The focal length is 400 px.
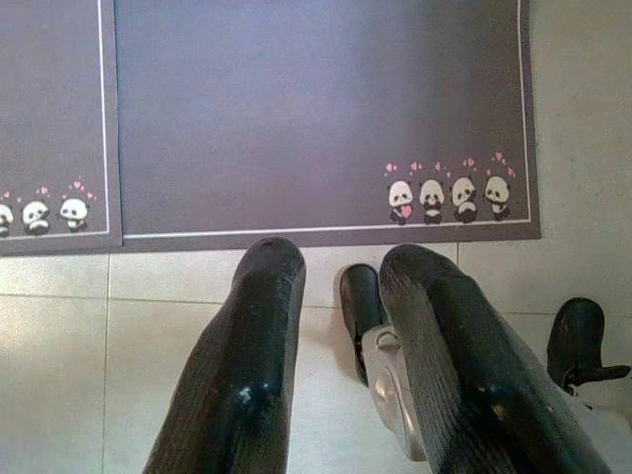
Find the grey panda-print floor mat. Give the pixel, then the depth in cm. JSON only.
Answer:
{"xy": [297, 110], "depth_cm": 64.5}

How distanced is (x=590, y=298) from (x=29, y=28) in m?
1.015

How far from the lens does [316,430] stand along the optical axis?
649 millimetres

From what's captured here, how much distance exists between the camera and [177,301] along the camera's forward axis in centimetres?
66.6

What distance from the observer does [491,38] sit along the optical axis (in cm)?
63.2

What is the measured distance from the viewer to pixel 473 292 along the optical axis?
73 mm

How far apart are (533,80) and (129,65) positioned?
2.143 feet

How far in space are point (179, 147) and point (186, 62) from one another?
0.140 m

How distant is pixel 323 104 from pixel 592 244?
1.576 feet

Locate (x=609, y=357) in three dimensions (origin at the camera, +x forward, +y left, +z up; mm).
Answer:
(628, -458, -192)

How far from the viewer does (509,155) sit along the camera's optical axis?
631mm

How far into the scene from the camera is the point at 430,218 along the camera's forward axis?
0.634 meters

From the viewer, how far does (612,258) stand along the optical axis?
627 millimetres

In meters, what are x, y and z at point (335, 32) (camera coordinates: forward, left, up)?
(0.643, -0.027, 0.327)

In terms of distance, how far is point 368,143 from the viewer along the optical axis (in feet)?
2.093
